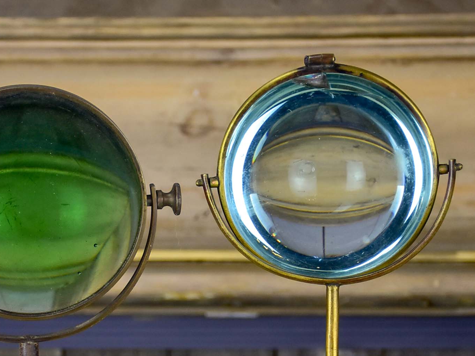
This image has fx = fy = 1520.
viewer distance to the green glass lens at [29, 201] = 29.6 inches.
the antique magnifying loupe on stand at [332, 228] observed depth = 30.3 inches.
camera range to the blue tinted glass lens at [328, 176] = 29.8 inches.
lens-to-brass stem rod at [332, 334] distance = 31.2 inches.
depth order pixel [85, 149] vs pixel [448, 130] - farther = Pixel [448, 130].
